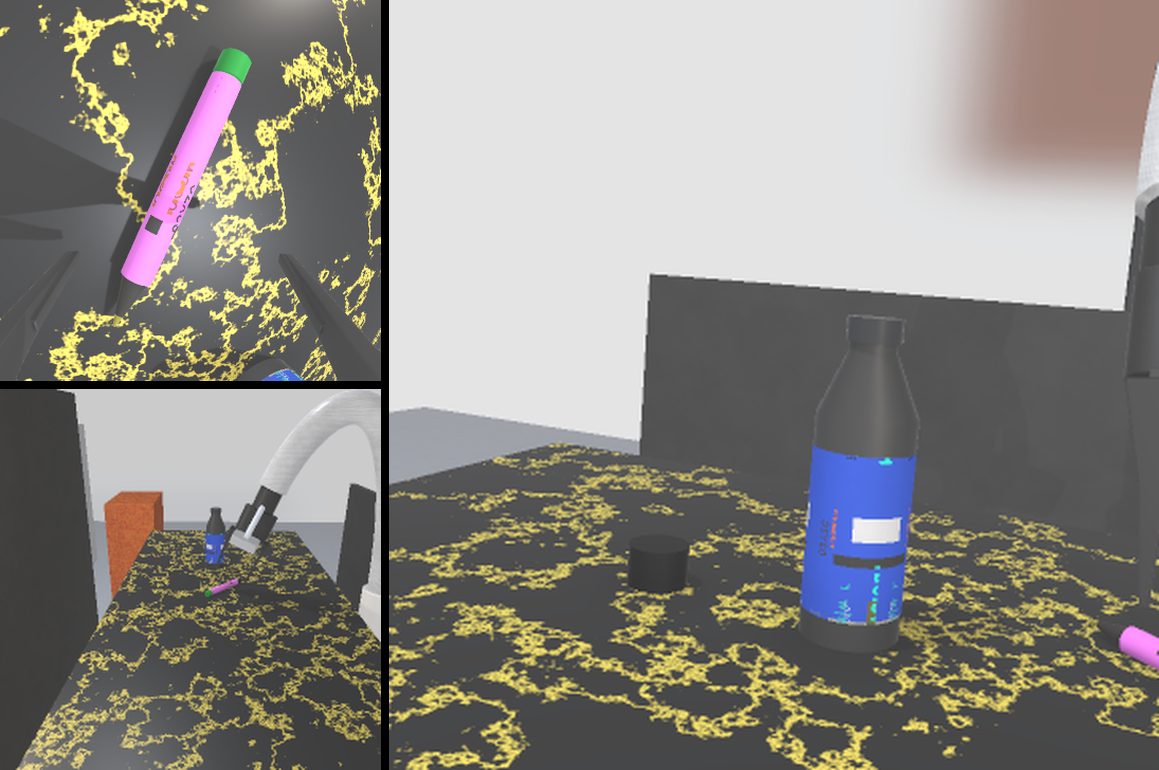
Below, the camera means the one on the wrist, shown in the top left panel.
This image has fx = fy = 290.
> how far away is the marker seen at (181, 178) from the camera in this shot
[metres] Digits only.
0.120
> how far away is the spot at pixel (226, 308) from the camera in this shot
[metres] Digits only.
0.161
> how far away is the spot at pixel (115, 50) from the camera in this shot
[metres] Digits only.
0.113
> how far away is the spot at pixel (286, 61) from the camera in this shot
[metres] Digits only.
0.150
